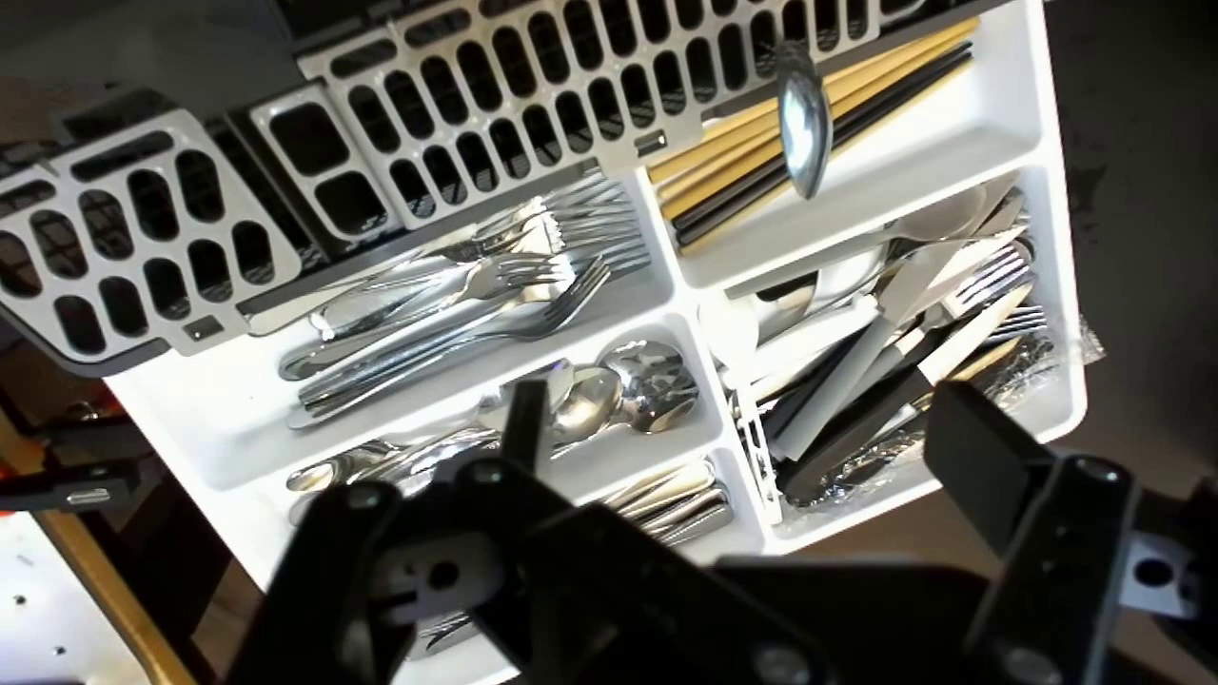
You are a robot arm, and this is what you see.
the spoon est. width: 1.6 cm
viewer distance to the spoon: 22.3 cm
